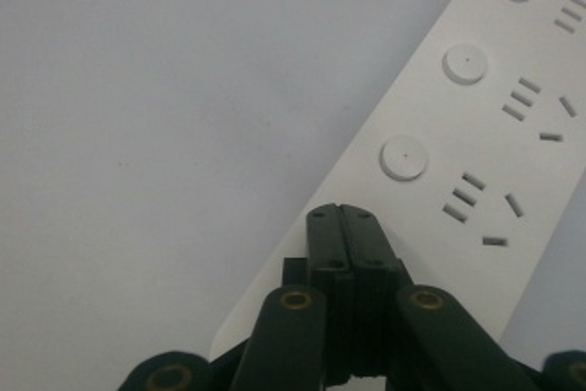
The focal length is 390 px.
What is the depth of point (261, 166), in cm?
15.2
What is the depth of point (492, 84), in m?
0.130
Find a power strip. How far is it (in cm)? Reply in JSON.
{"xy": [462, 162], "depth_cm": 12.1}
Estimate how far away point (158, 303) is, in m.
0.136
